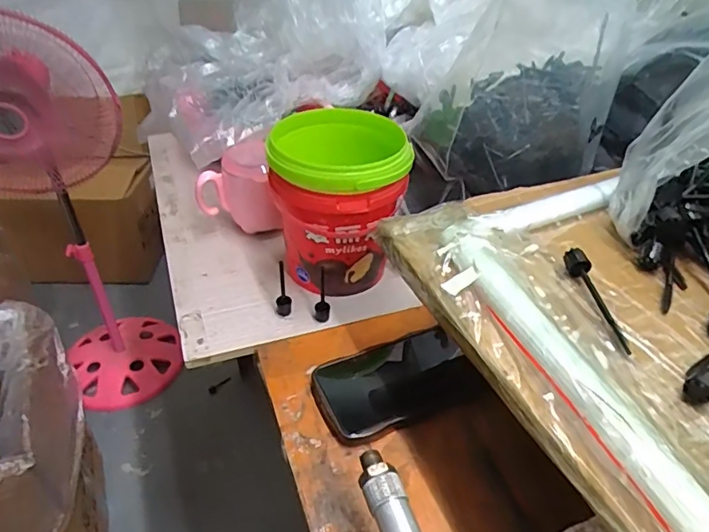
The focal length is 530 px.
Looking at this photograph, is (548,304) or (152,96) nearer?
(548,304)

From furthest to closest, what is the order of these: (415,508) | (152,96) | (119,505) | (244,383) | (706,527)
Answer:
(244,383)
(119,505)
(152,96)
(415,508)
(706,527)

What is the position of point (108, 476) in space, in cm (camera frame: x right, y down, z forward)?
(-53.2, 45.6, 114.6)

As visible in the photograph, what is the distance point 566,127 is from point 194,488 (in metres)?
1.03

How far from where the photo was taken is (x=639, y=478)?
0.24 metres

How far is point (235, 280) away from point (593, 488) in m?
0.41

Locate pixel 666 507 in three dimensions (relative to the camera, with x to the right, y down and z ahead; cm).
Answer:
(13.3, 10.3, 22.6)

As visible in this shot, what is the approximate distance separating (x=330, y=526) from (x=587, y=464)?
187 mm

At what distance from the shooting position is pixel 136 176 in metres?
1.45

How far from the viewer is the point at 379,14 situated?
693 millimetres

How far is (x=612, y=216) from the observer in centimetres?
39.9

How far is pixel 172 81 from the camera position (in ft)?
2.02

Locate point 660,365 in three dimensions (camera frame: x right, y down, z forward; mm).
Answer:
(176, 57, 304)

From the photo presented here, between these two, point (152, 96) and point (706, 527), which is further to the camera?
point (152, 96)

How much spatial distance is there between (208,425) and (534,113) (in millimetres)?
1026

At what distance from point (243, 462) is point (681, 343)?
1.02 meters

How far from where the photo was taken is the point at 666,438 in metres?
0.26

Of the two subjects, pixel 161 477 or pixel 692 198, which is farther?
pixel 161 477

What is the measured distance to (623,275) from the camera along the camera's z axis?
1.192 ft

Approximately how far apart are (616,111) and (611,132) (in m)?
0.02

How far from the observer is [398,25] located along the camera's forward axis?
72.2cm

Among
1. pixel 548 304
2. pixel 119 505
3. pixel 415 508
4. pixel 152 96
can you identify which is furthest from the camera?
pixel 119 505

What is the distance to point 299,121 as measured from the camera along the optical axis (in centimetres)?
51.5
